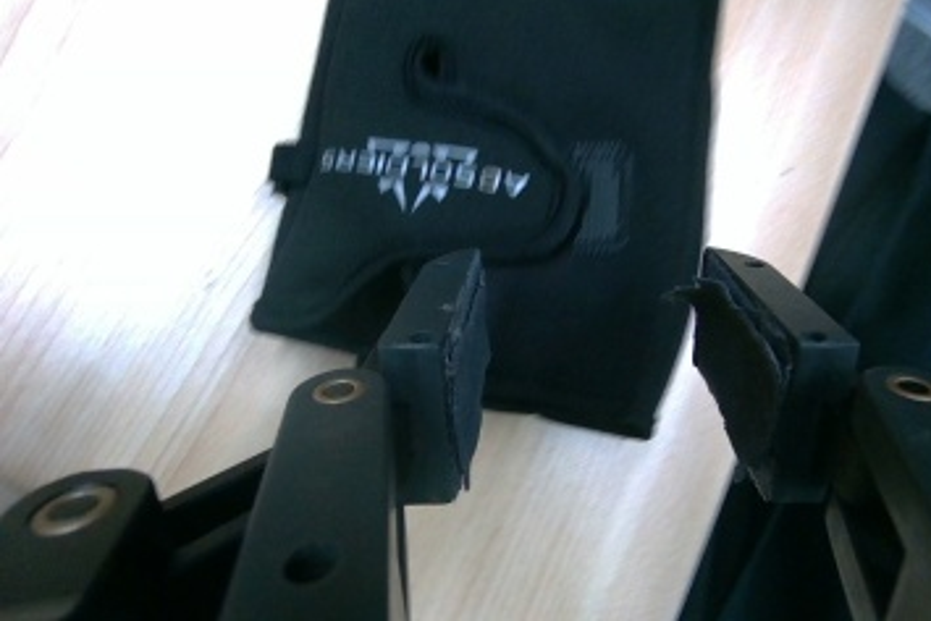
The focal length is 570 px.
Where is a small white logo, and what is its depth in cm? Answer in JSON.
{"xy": [439, 166], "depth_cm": 14.2}
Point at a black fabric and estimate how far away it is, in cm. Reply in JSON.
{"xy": [507, 124], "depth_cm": 14.8}
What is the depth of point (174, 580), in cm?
6.1
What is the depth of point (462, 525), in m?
0.147
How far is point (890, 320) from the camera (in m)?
0.208
